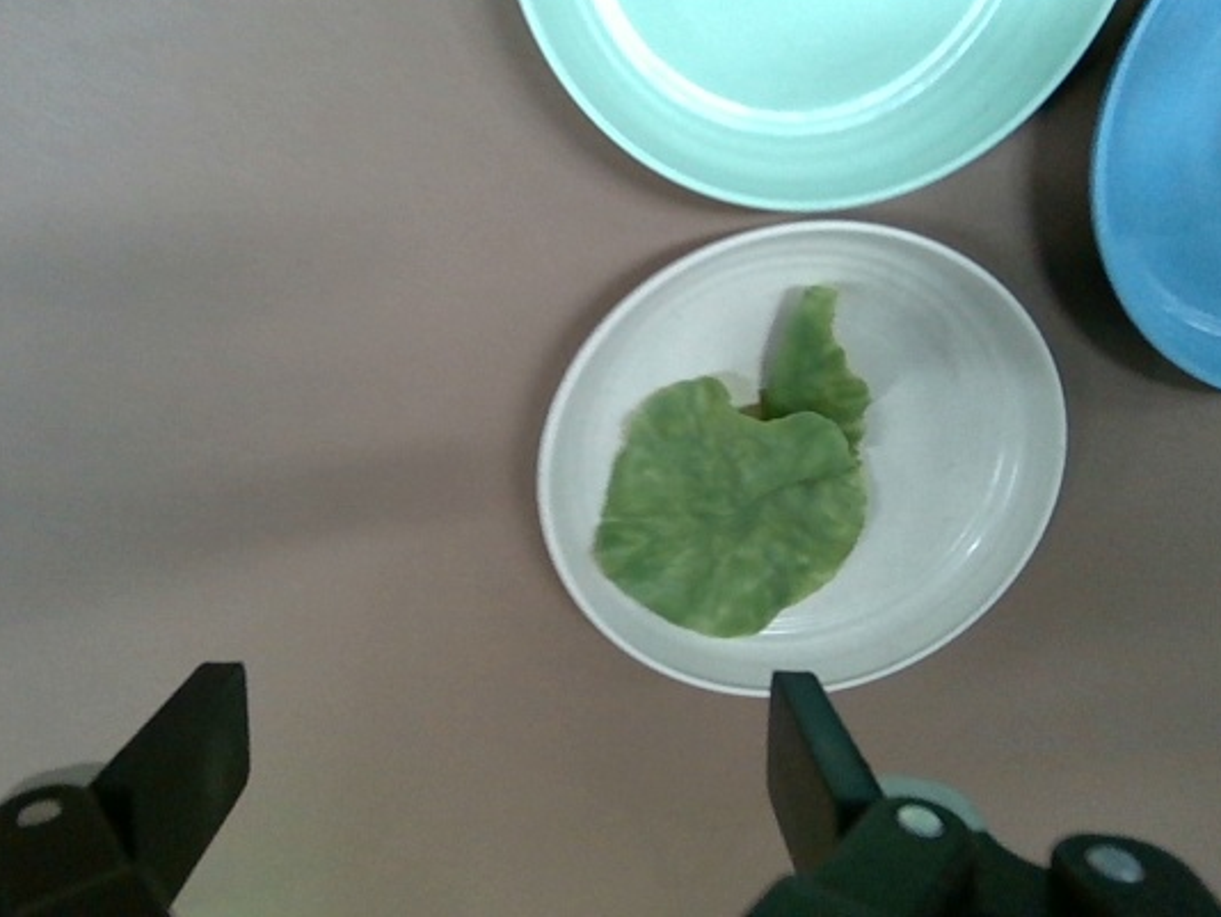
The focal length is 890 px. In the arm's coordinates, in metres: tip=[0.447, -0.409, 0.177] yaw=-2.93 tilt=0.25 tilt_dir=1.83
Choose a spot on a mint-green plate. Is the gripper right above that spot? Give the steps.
Mint-green plate: pixel (803, 14)
Going straight down, the gripper lands at: (530, 379)
Gap right in the image ~ 0.095 m
Gap up in the image ~ 0.128 m
Image right, in the arm's axes = (cos(yaw), sin(yaw)) = (cos(-2.93), sin(-2.93)) = (-0.978, -0.210)
Image up, in the arm's axes = (-sin(yaw), cos(yaw)) = (0.210, -0.978)
Move = gap right * image right + gap up * image up = 0.095 * (-0.978, -0.210) + 0.128 * (0.210, -0.978) = (-0.066, -0.145) m
Target = tip + move = (0.447, -0.409) + (-0.066, -0.145) = (0.381, -0.554) m
Length of the move = sqrt((-0.066)**2 + (-0.145)**2) = 0.159 m
Lined up (within 0.02 m)? 0.159 >= 0.02, so no
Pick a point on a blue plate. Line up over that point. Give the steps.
Blue plate: pixel (1190, 174)
Going straight down, the gripper lands at: (530, 379)
Gap right in the image ~ 0.236 m
Gap up in the image ~ 0.073 m
Image right, in the arm's axes = (cos(yaw), sin(yaw)) = (cos(-2.93), sin(-2.93)) = (-0.978, -0.210)
Image up, in the arm's axes = (-sin(yaw), cos(yaw)) = (0.210, -0.978)
Move = gap right * image right + gap up * image up = 0.236 * (-0.978, -0.210) + 0.073 * (0.210, -0.978) = (-0.215, -0.121) m
Target = tip + move = (0.447, -0.409) + (-0.215, -0.121) = (0.232, -0.530) m
Length of the move = sqrt((-0.215)**2 + (-0.121)**2) = 0.247 m
Already lined up (within 0.02 m)? 0.247 >= 0.02, so no
